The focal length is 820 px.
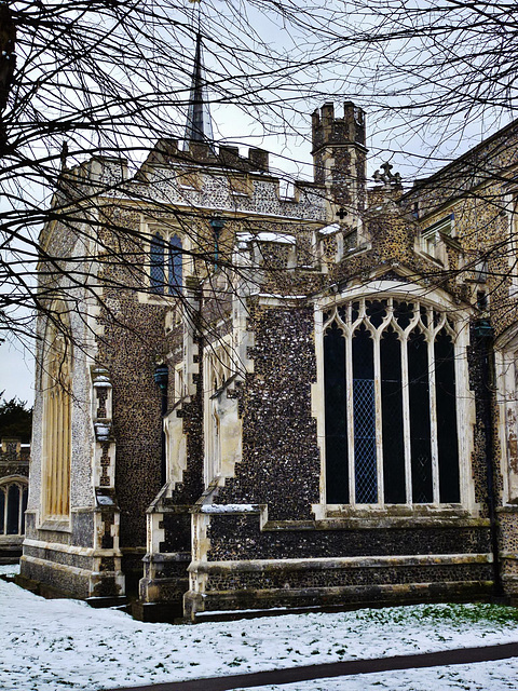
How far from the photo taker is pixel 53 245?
68.4ft

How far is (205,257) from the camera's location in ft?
17.7

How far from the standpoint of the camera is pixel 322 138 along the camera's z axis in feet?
60.2

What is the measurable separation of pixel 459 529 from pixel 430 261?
4106 mm

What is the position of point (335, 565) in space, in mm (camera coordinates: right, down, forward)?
(1065, 3074, 11461)

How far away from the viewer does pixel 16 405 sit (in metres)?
40.7

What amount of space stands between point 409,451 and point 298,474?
1.79 m

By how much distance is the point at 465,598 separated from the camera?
11930mm

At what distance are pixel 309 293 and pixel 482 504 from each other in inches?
164

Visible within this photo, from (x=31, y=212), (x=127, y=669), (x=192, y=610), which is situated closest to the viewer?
(x=31, y=212)

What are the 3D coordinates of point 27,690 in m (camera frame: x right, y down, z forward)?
(-2.06, 3.06, 7.28)

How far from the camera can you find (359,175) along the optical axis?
17812mm

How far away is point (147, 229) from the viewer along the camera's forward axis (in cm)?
1745

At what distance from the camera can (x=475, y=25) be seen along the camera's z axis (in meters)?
5.31

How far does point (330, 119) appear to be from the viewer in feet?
59.6

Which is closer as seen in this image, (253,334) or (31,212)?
(31,212)

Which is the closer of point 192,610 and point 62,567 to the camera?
point 192,610

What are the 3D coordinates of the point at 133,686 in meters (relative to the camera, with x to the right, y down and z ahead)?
(-1.16, 3.14, 7.56)

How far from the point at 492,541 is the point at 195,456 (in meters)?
4.94

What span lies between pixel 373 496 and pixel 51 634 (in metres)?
4.84

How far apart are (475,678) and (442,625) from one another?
2.65 m

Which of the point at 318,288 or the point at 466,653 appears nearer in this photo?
the point at 466,653

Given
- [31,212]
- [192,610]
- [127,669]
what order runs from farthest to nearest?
[192,610], [127,669], [31,212]
